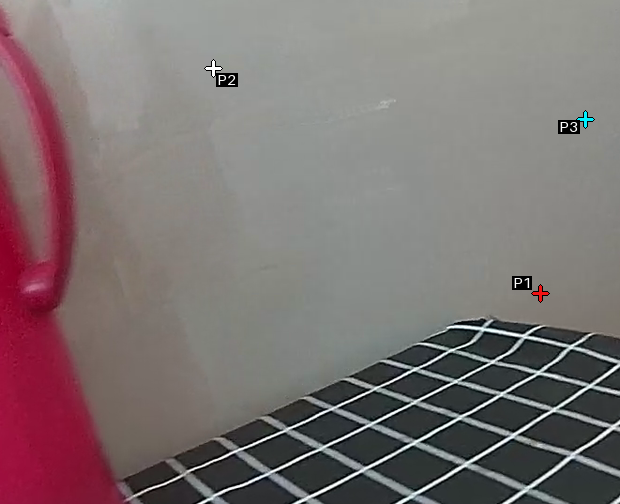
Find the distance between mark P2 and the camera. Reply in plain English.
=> The estimated depth of mark P2 from the camera is 51.2 centimetres.
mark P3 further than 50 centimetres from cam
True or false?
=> true
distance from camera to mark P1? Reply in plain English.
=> Mark P1 has a depth from the camera of 68.3 centimetres.
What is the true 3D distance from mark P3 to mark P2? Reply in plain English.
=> Mark P3 and mark P2 sit about 43.9 centimetres from each other.
